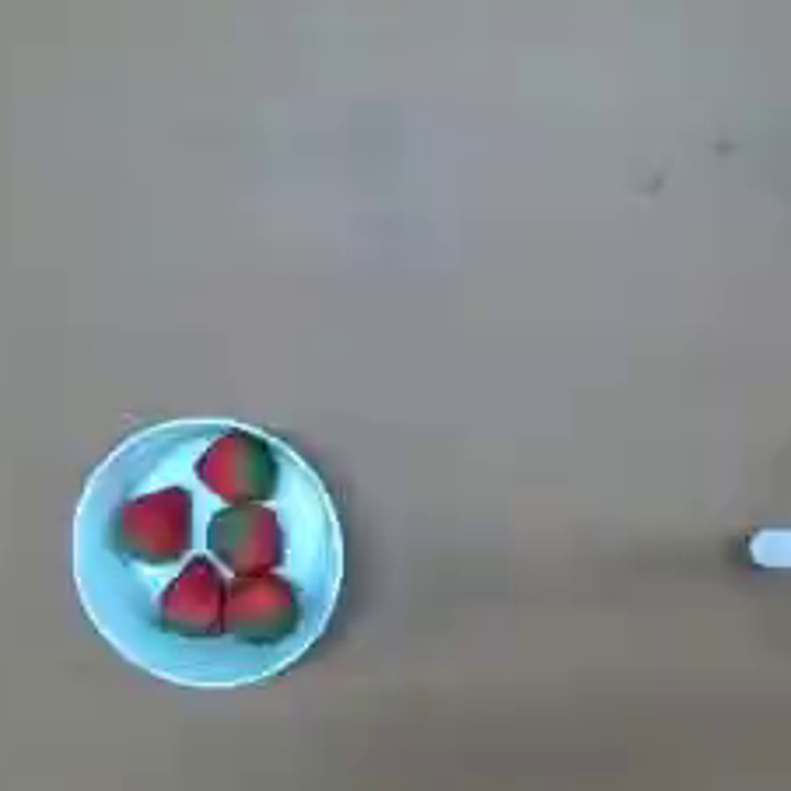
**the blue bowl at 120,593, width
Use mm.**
Around 117 millimetres across.

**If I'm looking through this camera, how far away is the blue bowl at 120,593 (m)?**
0.611 metres.

